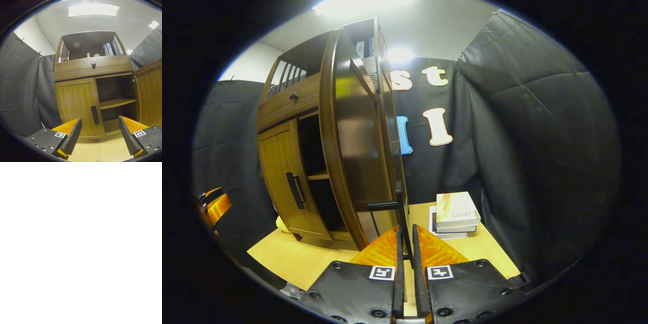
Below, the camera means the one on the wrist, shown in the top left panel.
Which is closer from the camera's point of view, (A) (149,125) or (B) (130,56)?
(A) (149,125)

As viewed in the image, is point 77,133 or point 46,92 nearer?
point 77,133

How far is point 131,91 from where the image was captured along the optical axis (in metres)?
0.462

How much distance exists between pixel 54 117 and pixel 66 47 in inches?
43.63

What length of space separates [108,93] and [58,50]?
73.9 centimetres

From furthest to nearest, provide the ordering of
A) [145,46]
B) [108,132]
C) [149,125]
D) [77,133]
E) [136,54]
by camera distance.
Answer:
[136,54] → [145,46] → [108,132] → [149,125] → [77,133]

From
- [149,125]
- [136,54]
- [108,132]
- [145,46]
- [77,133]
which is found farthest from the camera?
[136,54]

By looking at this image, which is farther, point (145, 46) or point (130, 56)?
point (130, 56)

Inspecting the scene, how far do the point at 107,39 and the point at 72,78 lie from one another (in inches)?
28.34

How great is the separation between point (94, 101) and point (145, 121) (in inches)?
15.99

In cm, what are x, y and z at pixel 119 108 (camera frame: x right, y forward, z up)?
(43.3, 70.0, -36.8)

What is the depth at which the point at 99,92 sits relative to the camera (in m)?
0.766

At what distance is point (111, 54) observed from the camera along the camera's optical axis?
64.4 cm

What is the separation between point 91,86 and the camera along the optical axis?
44.7 centimetres

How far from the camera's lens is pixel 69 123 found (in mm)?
117

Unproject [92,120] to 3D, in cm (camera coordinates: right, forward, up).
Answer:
(5.9, 41.7, -30.3)

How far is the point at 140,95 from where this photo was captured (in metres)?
0.346

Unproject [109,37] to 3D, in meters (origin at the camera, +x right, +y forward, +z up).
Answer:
(0.306, 0.681, 0.614)

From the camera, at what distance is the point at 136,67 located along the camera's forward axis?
1031 millimetres

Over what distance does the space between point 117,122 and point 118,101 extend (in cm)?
31.6

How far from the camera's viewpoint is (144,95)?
0.994ft

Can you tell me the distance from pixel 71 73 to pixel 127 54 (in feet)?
1.580

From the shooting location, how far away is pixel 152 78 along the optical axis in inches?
9.09
